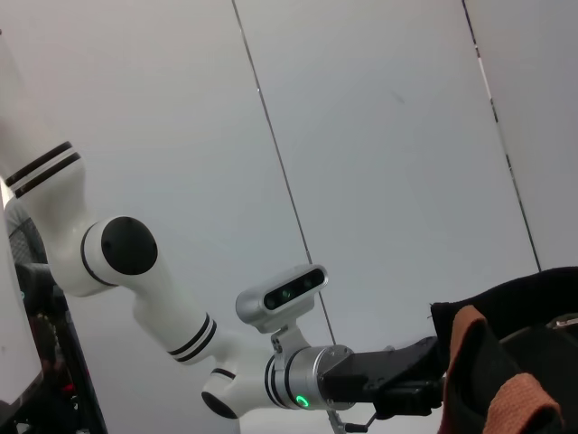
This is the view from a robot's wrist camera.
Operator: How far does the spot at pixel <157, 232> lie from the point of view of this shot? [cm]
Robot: Approx. 89.4 centimetres
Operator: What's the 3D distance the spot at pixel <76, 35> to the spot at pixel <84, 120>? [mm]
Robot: Approx. 134 millimetres
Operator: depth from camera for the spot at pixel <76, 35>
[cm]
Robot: Approx. 87.5 centimetres
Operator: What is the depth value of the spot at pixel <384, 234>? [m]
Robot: Approx. 0.951 metres
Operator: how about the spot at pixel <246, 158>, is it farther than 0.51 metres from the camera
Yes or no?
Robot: Yes
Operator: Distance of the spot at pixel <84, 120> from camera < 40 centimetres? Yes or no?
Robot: No
